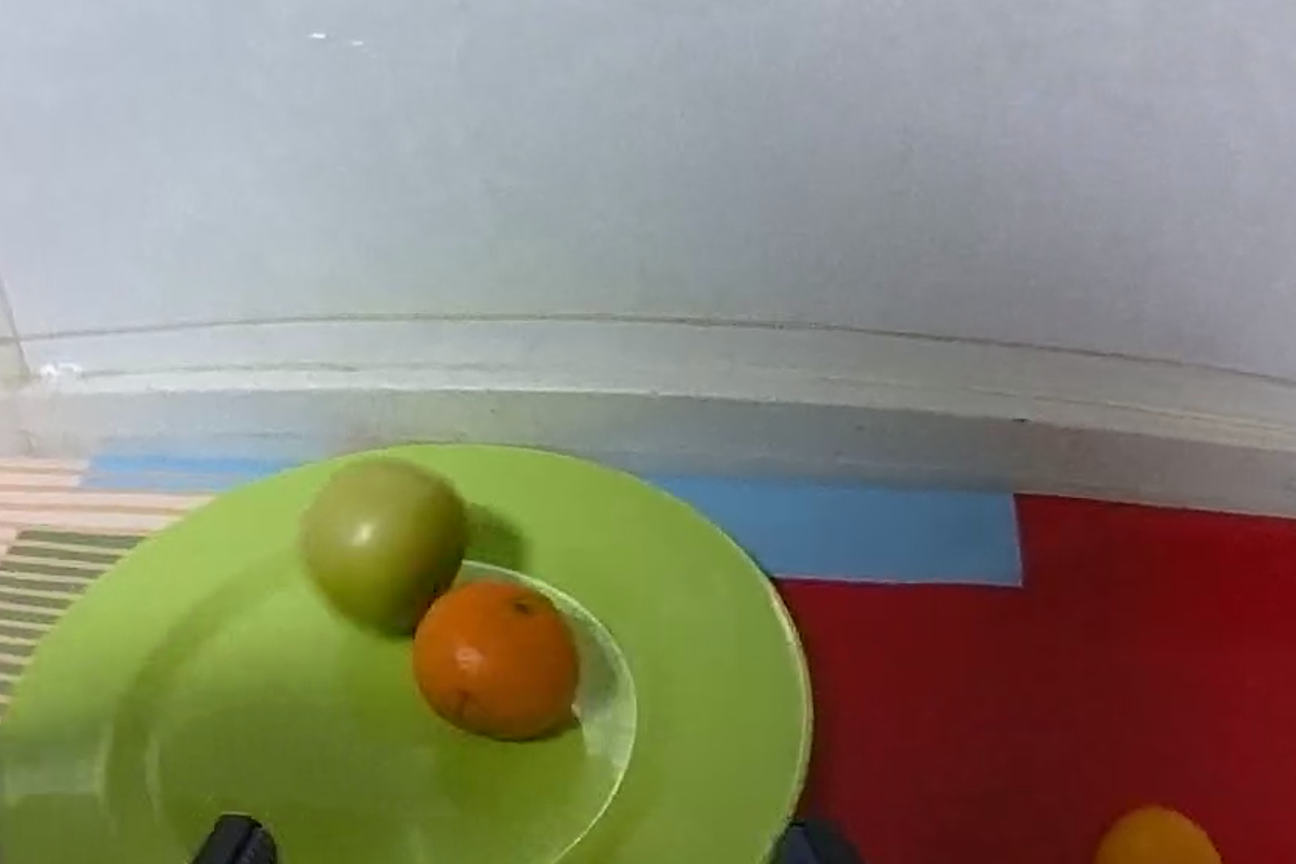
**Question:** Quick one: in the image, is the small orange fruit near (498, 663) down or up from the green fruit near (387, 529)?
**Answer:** Down.

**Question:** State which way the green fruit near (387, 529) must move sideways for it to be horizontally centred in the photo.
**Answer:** Right.

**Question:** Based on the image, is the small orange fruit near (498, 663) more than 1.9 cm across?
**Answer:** Yep.

